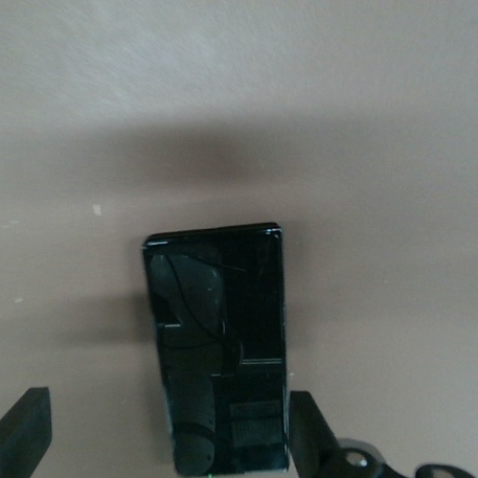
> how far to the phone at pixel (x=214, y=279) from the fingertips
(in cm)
6.7 cm
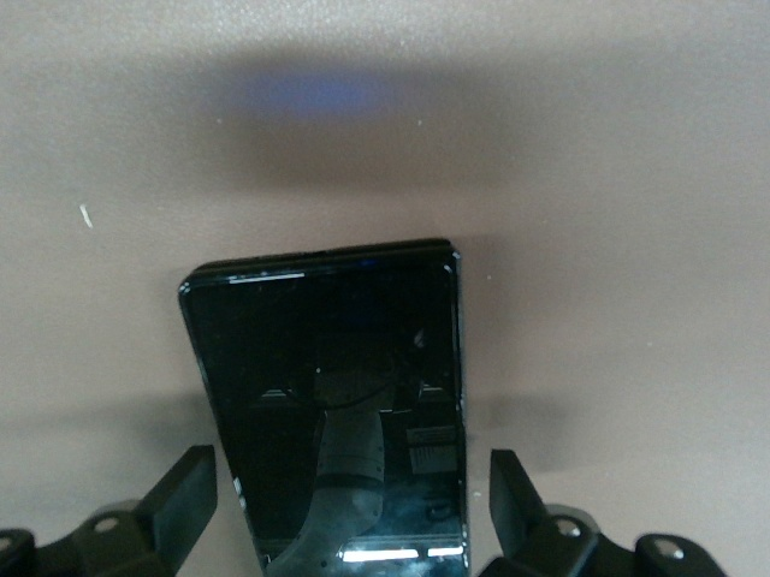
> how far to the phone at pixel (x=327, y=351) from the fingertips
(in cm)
5.9 cm
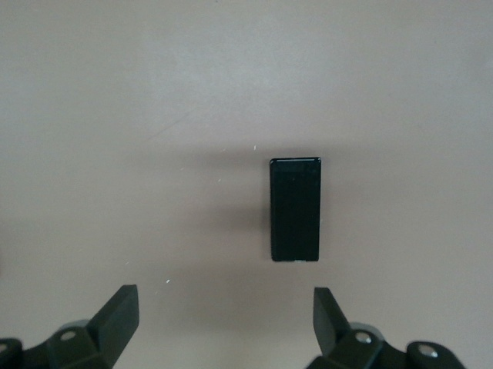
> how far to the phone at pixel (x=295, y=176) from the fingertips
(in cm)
27.2 cm
